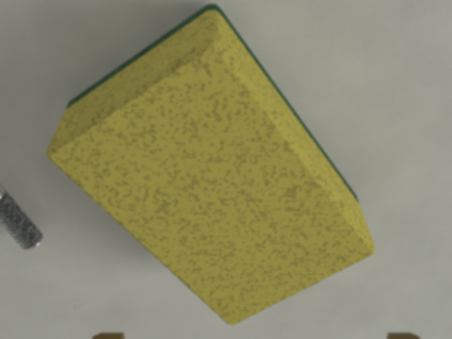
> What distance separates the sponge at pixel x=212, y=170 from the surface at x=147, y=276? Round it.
0.10 meters.
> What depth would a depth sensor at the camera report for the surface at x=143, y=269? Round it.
0.26 meters.
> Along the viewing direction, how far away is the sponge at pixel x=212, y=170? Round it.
0.19 meters.
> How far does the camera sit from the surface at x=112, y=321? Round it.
0.28 meters.
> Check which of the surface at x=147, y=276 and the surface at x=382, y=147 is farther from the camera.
The surface at x=147, y=276.
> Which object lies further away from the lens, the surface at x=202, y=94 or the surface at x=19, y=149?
The surface at x=19, y=149.
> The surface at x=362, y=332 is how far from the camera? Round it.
0.29 meters.
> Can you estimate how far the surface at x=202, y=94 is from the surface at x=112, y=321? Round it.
0.15 meters.
